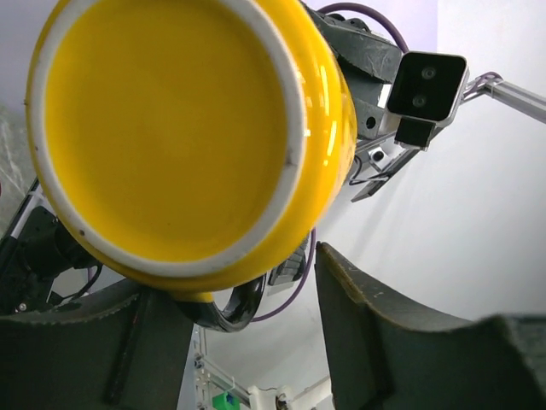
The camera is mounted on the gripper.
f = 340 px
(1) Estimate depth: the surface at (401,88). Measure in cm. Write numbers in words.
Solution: twenty-three centimetres
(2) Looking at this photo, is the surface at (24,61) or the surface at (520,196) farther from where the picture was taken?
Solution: the surface at (520,196)
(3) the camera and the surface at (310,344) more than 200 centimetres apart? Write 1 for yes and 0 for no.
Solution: 0
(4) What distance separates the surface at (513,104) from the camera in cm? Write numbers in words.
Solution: seventy-two centimetres
